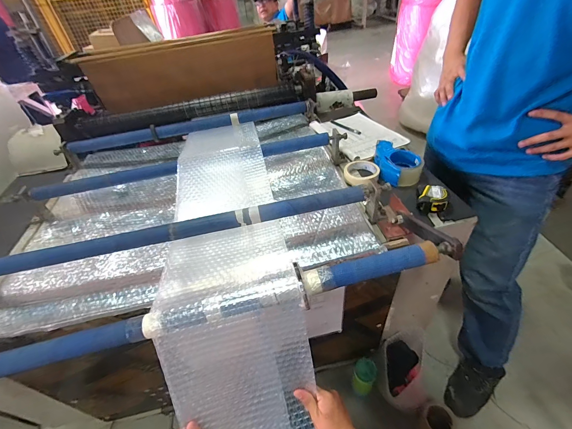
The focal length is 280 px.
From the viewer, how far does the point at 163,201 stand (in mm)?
806

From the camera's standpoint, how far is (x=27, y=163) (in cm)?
100.7

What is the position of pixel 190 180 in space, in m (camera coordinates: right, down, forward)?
(-0.240, -0.086, 0.695)

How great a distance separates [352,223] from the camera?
63.3cm

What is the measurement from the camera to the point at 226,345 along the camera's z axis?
436 mm

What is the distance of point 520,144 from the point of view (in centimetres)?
64.8

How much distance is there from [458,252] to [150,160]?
983 mm

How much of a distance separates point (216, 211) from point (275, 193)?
0.193 metres

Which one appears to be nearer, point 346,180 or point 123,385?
point 346,180

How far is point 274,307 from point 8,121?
4.583ft

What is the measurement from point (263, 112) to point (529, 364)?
4.456 ft

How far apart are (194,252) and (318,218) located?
28.9 centimetres

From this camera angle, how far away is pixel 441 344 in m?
1.114

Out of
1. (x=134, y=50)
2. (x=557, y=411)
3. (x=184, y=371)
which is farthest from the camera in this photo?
(x=134, y=50)

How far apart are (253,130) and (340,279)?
61.9cm

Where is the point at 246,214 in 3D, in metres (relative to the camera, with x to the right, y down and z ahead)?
(-0.081, 0.000, 0.570)

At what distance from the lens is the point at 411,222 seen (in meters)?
0.565

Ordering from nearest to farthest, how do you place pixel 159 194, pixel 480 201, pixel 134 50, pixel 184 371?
1. pixel 184 371
2. pixel 480 201
3. pixel 159 194
4. pixel 134 50

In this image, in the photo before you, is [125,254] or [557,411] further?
[557,411]

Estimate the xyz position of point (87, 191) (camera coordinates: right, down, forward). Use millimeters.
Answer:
(-619, -71, 866)

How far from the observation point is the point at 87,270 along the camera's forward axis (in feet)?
2.039

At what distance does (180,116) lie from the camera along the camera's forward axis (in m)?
1.060

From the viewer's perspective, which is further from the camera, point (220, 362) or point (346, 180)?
point (346, 180)
